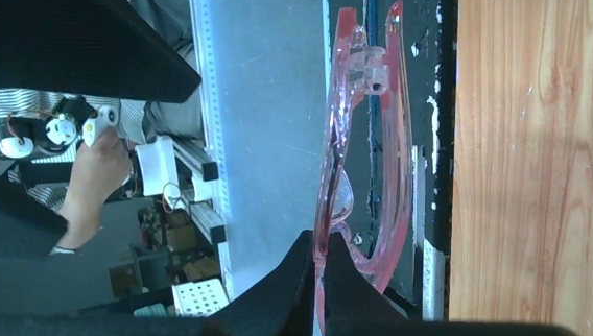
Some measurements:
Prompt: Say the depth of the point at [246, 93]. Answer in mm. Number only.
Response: 541

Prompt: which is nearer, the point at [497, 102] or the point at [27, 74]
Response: point at [27, 74]

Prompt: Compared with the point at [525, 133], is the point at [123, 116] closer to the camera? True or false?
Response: False

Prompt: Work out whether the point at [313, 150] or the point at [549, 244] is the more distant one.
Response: point at [313, 150]

